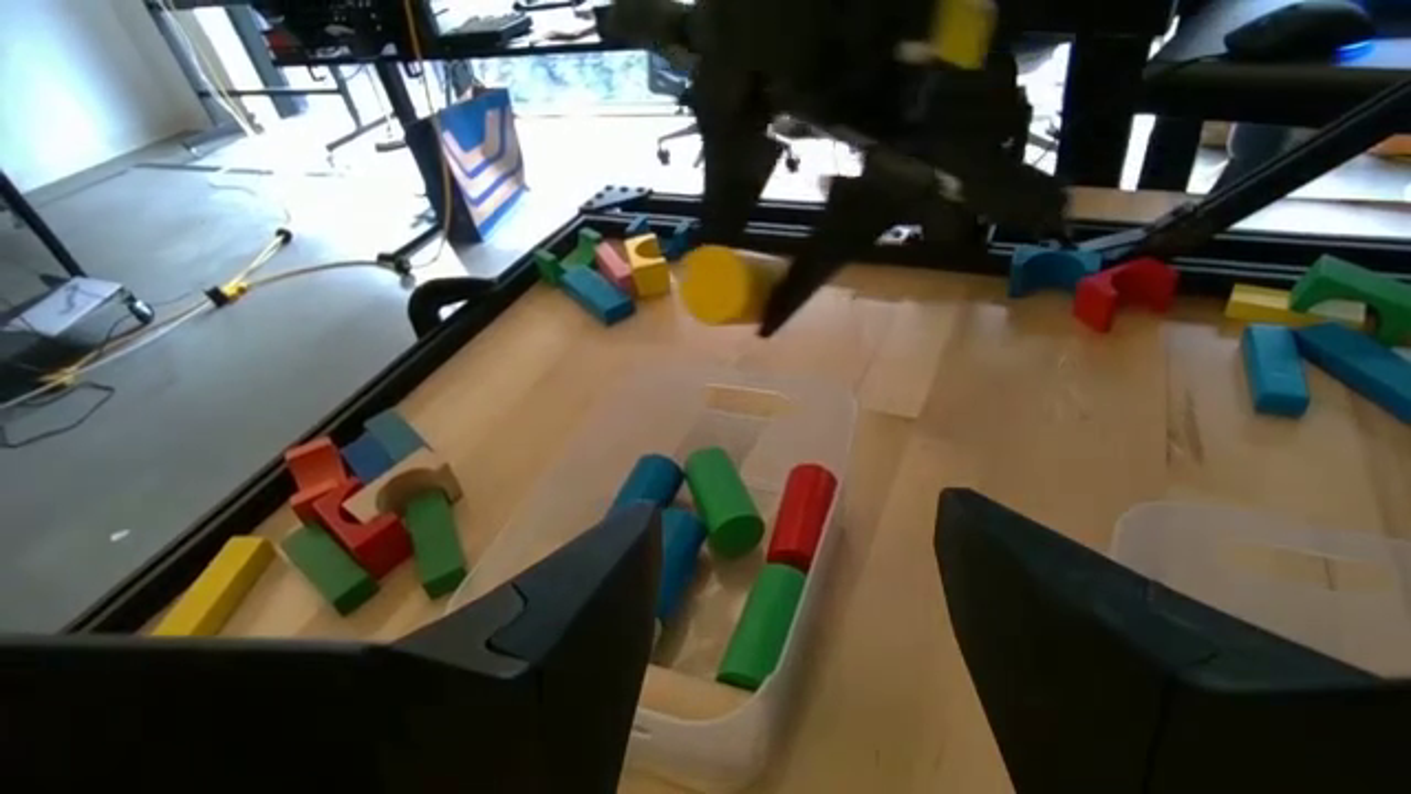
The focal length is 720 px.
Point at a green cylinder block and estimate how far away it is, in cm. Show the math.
Position in the image: (766, 618)
Opposite edges: (740, 687), (787, 565)
Size in pixels = √((787 - 740)² + (687 - 565)²) = 131 px
Actual size ≈ 6.2 cm
Depth = focal length × actual size / size in pixels = 720 × 6.2 / 131 = 34.1 cm
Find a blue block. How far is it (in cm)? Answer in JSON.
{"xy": [1266, 342], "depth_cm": 45.1}
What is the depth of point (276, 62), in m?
2.338
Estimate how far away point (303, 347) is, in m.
2.494
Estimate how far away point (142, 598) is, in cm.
42.0
